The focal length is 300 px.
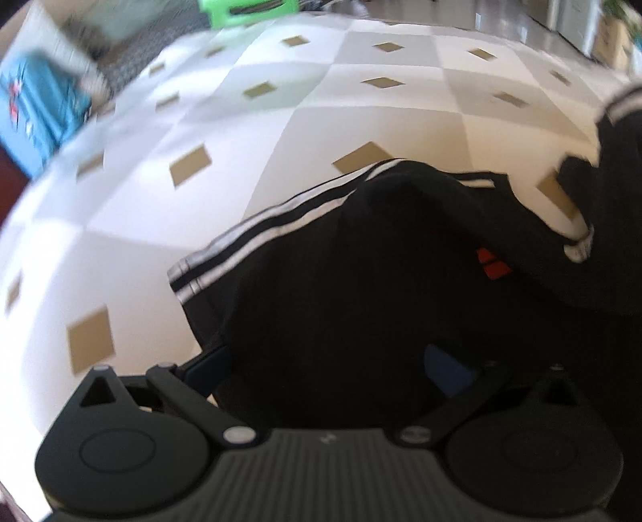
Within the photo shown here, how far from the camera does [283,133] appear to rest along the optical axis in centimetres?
25.7

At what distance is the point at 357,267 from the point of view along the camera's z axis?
0.529ft

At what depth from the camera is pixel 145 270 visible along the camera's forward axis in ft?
0.65

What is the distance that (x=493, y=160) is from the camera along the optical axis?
209 mm

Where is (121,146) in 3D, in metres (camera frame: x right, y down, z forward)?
(-0.266, -0.168, 0.292)

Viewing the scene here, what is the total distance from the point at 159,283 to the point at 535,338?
242 millimetres

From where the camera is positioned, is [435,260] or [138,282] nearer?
[435,260]

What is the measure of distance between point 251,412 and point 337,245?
10.1cm

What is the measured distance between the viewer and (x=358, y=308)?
0.15m

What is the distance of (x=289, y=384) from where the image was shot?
13.9cm

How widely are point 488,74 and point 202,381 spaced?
0.50 metres

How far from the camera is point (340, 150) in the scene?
0.23m

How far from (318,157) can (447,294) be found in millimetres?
154

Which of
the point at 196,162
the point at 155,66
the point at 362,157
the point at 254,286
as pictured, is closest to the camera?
the point at 254,286

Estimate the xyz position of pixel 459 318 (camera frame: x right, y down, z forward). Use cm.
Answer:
(6.9, 2.1, 14.4)

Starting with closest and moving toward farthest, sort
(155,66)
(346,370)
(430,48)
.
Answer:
(346,370)
(430,48)
(155,66)

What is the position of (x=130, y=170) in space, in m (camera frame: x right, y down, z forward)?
(-0.218, -0.118, 0.263)

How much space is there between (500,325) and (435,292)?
41 mm

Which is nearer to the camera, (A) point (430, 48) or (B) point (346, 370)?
(B) point (346, 370)

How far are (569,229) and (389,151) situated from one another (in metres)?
0.16

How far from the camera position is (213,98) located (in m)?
0.35

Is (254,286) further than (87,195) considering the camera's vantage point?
No

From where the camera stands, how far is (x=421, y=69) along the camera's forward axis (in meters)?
0.34
